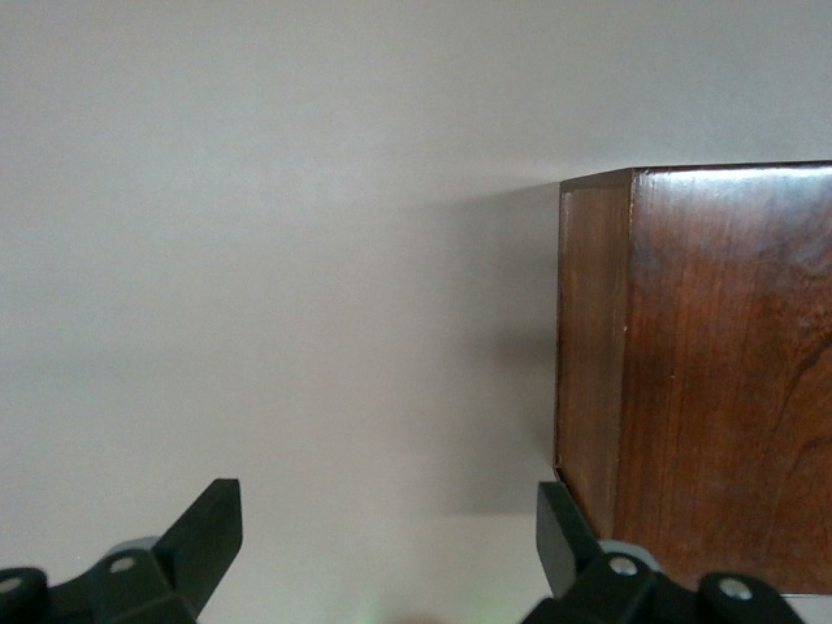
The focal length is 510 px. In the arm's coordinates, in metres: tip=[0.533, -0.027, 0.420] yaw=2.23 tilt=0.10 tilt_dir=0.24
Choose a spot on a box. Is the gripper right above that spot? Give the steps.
Box: at (703, 376)
Going straight down, the gripper lands at: (426, 305)
Offset right in the image ≈ 0.215 m
Offset up in the image ≈ -0.023 m
Image right, in the arm's axes = (cos(yaw), sin(yaw)) = (cos(2.23), sin(2.23)) = (-0.612, 0.790)
Image up, in the arm's axes = (-sin(yaw), cos(yaw)) = (-0.790, -0.612)
Move = offset right × image right + offset up × image up = 0.215 × (-0.612, 0.790) + (-0.023) × (-0.790, -0.612) = (-0.113, 0.184) m
Goal = tip + move = (0.533, -0.027) + (-0.113, 0.184) = (0.420, 0.157) m
Length of the move = √((-0.113)² + 0.184²) = 0.216 m
Lined up (within 0.02 m)? 0.216 ≥ 0.02, so no
